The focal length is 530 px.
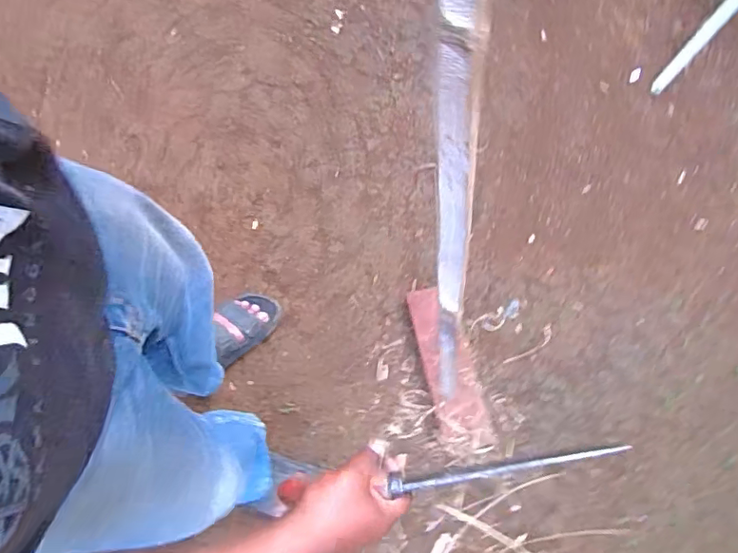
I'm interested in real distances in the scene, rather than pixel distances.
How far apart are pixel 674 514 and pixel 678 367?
315 millimetres

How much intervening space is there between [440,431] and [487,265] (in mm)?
398

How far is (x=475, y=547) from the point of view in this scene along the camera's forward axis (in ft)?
3.58

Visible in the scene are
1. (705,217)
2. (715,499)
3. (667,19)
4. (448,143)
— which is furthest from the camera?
(667,19)

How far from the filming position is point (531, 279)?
1233 mm

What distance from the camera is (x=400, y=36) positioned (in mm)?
1484

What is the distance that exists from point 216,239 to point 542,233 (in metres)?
0.78

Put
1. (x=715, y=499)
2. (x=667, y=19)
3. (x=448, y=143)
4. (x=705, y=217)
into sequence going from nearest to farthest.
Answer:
1. (x=448, y=143)
2. (x=715, y=499)
3. (x=705, y=217)
4. (x=667, y=19)

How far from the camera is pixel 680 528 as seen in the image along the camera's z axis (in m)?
1.08

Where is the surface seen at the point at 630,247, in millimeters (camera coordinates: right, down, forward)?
(629, -70, 1247)

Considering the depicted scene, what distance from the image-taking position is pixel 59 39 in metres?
1.50

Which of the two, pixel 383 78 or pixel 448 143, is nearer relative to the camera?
pixel 448 143

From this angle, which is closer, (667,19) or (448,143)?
(448,143)

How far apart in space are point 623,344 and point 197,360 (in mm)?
912

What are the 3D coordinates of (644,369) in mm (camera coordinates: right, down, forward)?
(625, 211, 1173)

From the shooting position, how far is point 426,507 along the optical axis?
112.2cm

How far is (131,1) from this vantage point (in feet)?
5.10

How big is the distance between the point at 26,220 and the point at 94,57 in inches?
56.81

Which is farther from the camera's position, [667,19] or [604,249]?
[667,19]

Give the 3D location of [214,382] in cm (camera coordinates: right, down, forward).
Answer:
(-31.8, 22.0, 113.1)

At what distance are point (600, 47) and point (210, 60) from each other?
1085 millimetres

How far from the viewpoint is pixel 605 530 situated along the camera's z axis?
1.09m

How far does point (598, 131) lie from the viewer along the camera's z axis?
1.34 metres
